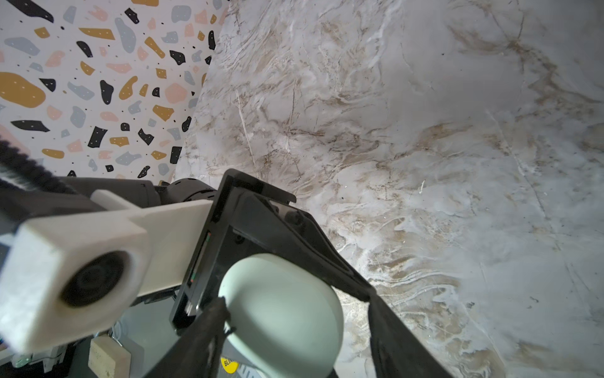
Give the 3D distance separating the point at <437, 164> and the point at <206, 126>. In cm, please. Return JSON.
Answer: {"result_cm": 54.7}
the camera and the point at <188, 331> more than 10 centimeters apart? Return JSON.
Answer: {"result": false}
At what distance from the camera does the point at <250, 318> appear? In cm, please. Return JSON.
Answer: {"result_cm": 9.8}
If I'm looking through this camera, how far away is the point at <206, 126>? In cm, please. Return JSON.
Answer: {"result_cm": 58.3}
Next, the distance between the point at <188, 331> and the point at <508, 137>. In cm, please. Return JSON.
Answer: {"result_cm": 36.4}
